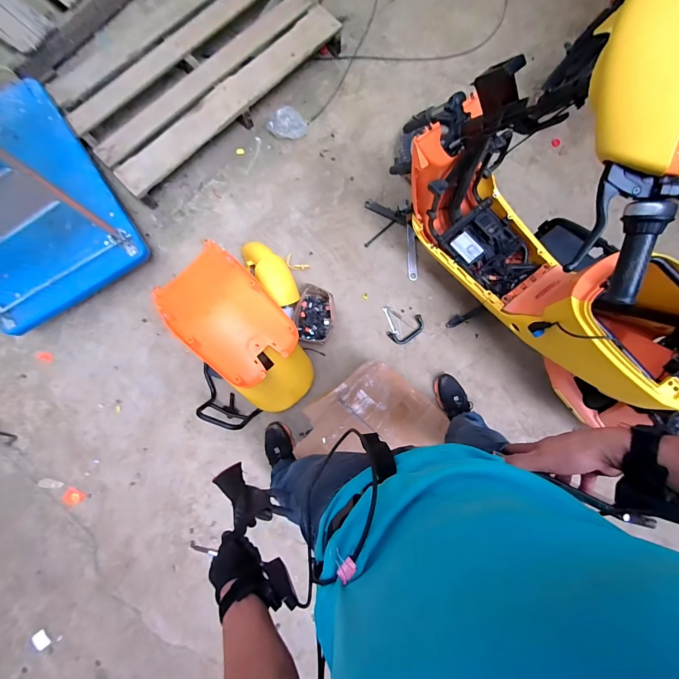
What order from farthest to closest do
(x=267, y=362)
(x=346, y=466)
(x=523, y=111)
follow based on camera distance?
(x=267, y=362) > (x=523, y=111) > (x=346, y=466)

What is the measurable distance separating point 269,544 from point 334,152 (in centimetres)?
161.1

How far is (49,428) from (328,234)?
1298 mm

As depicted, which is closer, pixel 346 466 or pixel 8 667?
pixel 346 466

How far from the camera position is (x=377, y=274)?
1.324 meters

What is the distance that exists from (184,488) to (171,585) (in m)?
0.347

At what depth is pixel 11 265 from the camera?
3.601ft

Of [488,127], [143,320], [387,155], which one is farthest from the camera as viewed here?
[387,155]

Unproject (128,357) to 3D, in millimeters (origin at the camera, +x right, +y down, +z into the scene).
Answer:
(-826, 69, 1251)

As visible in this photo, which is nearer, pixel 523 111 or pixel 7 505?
pixel 523 111

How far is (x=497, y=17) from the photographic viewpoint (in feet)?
5.034

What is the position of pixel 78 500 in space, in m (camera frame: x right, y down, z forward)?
(-0.981, 0.607, 1.204)

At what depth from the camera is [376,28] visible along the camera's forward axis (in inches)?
58.88

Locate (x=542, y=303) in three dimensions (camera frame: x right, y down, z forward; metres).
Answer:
(0.619, -0.111, 0.978)

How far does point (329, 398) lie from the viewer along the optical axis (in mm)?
1076

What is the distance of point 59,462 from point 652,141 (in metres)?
1.773

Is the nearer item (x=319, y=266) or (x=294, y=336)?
(x=294, y=336)

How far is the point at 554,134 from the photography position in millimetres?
1422

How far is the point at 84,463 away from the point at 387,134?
182.4cm

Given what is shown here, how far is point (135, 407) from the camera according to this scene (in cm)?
123.7

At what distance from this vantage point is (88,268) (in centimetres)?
110.7

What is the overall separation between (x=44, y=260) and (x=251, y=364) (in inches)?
34.25

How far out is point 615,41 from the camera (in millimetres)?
394
